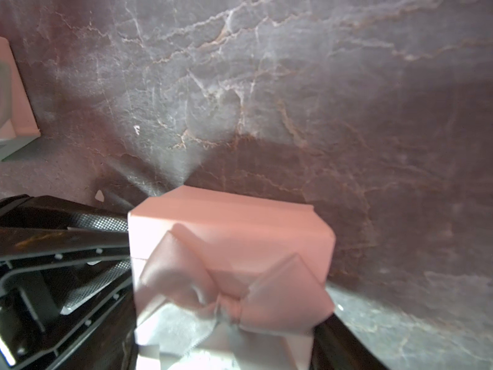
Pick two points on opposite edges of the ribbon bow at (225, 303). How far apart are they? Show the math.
Actual size ≈ 5.8 cm
Edge pixels: (155, 291), (322, 320)
Size in the image = sqrt((322 - 155)^2 + (320 - 291)^2) = 169 px
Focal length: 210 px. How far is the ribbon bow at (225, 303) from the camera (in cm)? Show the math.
Depth = focal length * actual size / size in the image = 210 * 5.8 / 169 = 7.2 cm
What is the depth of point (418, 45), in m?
0.078
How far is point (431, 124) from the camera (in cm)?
8.1
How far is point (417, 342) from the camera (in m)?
0.096
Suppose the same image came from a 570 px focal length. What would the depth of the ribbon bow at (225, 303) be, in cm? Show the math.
Depth = focal length * actual size / size in the image = 570 * 5.8 / 169 = 19.6 cm
